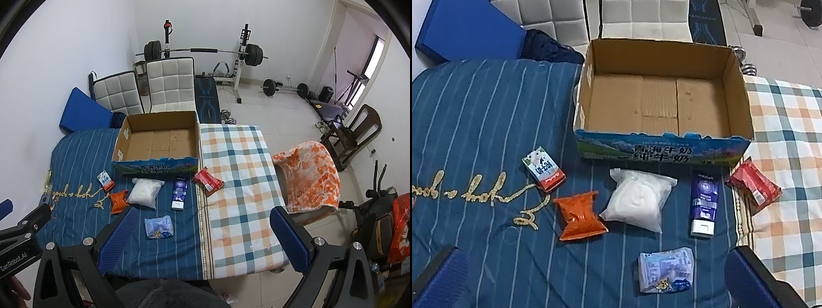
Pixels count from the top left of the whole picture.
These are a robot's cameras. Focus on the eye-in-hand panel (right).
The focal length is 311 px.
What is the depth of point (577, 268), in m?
0.564
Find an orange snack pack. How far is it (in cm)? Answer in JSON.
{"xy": [578, 215], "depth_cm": 58.6}
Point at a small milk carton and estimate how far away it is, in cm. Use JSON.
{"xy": [544, 168], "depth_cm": 65.5}
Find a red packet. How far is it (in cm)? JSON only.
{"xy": [754, 184], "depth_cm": 60.2}
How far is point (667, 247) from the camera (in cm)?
57.5
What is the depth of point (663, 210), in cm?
61.3
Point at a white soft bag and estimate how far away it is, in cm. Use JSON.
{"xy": [636, 201], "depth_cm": 58.0}
